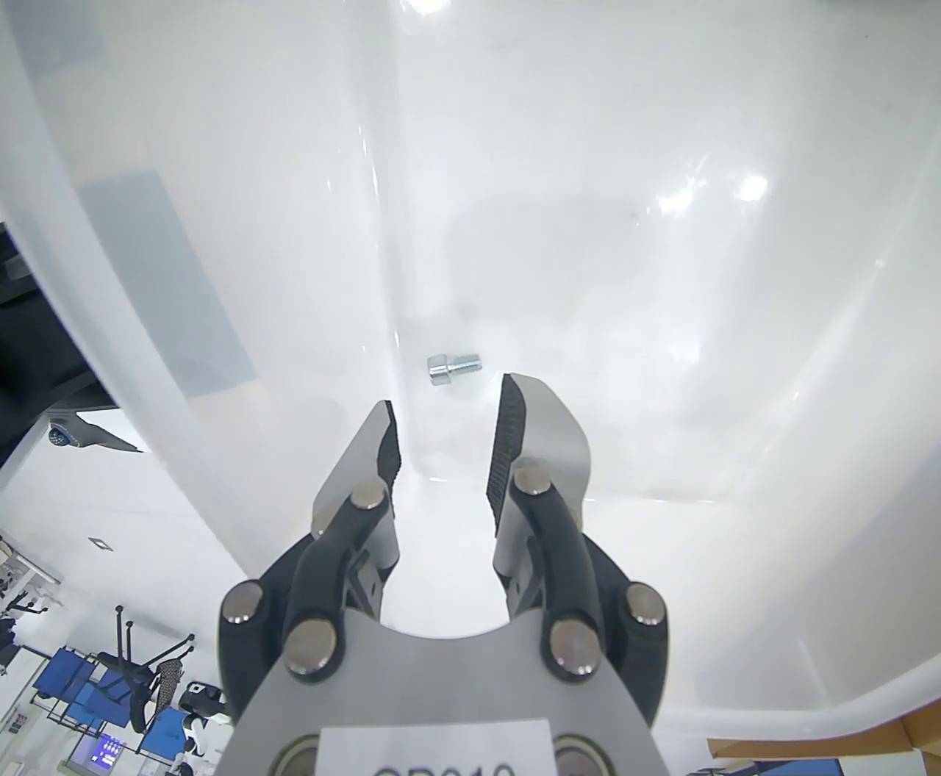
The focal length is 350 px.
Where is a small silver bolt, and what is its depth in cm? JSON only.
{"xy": [453, 366], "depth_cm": 16.0}
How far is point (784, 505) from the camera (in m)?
0.178
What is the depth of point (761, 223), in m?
0.107
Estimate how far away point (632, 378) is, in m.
0.150
